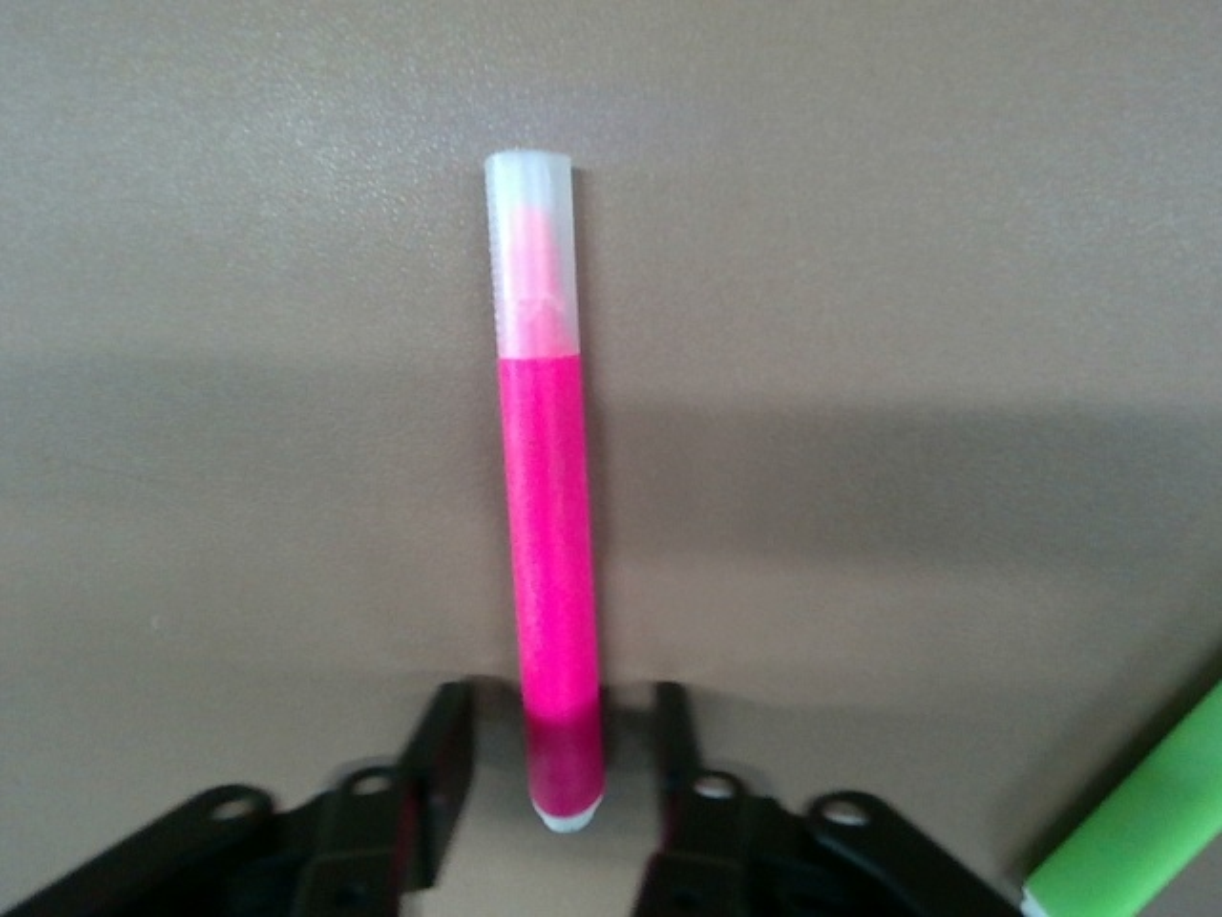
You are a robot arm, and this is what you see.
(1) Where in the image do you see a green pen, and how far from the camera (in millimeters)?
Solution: column 1125, row 841, 143 millimetres
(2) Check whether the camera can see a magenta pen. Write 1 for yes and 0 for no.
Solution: 1
